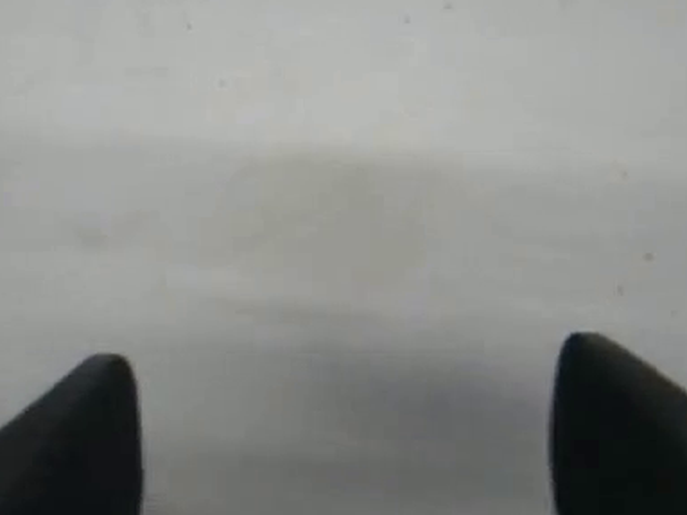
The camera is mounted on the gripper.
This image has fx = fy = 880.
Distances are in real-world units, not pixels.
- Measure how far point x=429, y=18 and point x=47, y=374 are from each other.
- ~12.3 centimeters
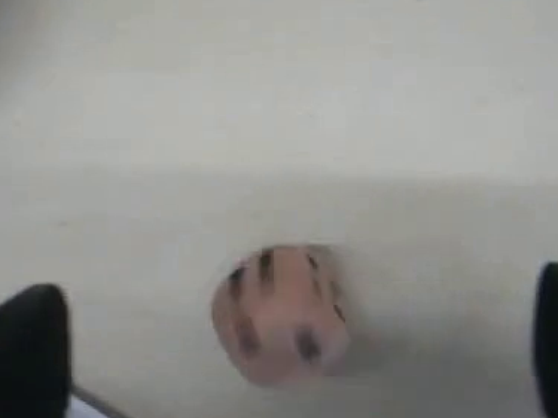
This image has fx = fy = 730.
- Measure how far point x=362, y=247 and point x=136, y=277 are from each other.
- ~7.1 centimeters
